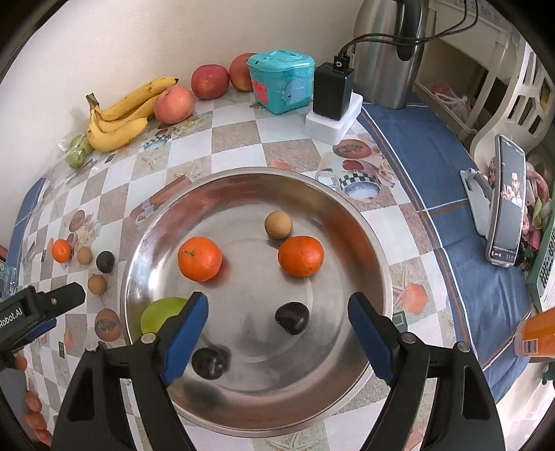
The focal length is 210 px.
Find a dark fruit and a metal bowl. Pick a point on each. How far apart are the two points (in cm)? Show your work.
Dark fruit: at (293, 315), depth ≈ 15.4 cm
Metal bowl: at (282, 382), depth ≈ 14.9 cm
Difference across the image ≈ 6.3 cm
Depth difference = 15.4 - 14.9 = 0.5 cm
Distance = sqrt(difference across the image^2 + depth difference^2) = sqrt(6.3^2 + 0.5^2) = 6.3 cm
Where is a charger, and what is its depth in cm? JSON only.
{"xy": [334, 78], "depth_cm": 17.5}
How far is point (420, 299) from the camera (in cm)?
16.6
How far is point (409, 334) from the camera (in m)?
0.067
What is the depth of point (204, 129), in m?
0.279
